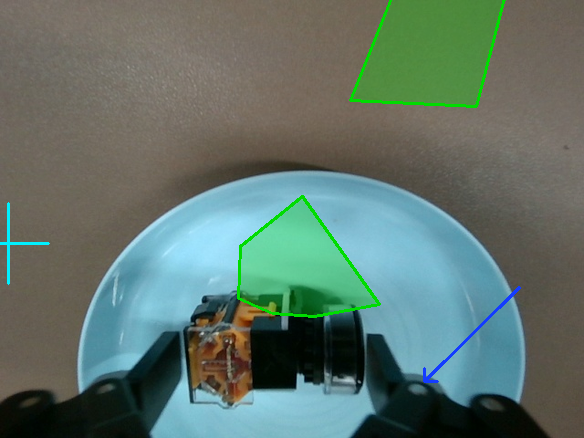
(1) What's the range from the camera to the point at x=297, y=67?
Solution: 13.6 centimetres
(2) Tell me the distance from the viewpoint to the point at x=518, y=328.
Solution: 14.4 centimetres
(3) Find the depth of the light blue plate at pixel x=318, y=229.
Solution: 14.5 centimetres
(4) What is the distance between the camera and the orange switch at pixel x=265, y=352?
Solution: 13.0 centimetres
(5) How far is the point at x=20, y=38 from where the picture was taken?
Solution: 12.9 centimetres
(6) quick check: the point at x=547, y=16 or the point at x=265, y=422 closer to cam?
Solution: The point at x=547, y=16
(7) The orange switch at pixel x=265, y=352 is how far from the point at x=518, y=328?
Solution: 10.4 centimetres
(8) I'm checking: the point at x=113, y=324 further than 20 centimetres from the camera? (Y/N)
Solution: N
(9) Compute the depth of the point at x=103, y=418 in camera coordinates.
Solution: 8.9 centimetres
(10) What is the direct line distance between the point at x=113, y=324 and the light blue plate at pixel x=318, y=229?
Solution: 9.4 centimetres
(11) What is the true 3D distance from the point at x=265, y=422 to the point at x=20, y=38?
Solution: 19.0 centimetres
